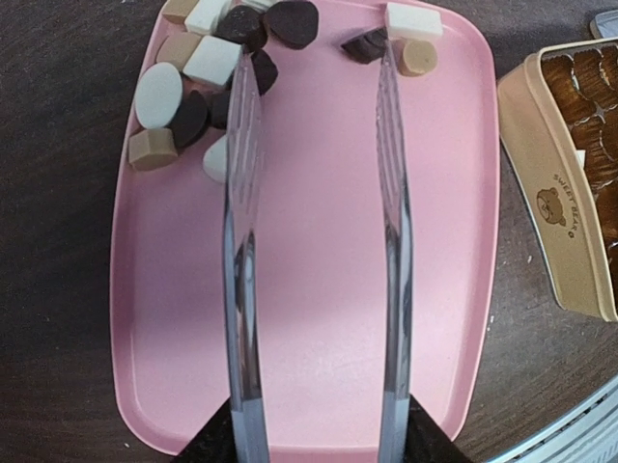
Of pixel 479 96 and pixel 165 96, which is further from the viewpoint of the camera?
pixel 479 96

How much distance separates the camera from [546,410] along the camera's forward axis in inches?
7.85

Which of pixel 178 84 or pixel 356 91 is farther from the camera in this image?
pixel 356 91

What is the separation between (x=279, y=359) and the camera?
177 mm

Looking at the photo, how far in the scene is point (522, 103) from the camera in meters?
0.157

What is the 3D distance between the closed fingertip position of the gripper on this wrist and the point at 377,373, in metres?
0.099

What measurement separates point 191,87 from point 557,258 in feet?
0.842

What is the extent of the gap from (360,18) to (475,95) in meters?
0.091

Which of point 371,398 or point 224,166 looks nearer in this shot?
point 224,166

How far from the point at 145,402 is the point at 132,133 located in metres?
0.163

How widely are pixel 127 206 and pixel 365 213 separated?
0.135m

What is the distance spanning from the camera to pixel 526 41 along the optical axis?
0.194 m

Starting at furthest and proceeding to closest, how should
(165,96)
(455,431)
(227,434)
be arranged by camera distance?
1. (455,431)
2. (165,96)
3. (227,434)

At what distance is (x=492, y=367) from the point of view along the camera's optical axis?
193 millimetres

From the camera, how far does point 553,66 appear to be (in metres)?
0.149

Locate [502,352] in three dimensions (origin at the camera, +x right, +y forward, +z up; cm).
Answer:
(12.9, 19.3, -7.8)

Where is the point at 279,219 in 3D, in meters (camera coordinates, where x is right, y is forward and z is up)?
(-0.021, 0.176, 0.011)

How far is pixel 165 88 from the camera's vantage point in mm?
153

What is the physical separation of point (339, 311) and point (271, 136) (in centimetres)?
10.5

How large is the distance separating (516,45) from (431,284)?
20.1 centimetres

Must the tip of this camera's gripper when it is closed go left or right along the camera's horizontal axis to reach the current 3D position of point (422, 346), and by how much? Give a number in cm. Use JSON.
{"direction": "right", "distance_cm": 6.3}

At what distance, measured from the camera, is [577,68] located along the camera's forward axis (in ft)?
0.536

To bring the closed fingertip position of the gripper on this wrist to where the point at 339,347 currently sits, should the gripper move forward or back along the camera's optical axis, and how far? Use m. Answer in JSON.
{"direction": "forward", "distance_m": 0.087}

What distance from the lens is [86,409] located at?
166 millimetres

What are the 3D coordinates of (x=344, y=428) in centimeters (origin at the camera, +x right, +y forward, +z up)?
(1.7, 18.1, -11.8)

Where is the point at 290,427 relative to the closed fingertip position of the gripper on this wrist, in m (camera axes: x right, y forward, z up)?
(-0.018, 0.084, -0.063)

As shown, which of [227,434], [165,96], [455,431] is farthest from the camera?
[455,431]
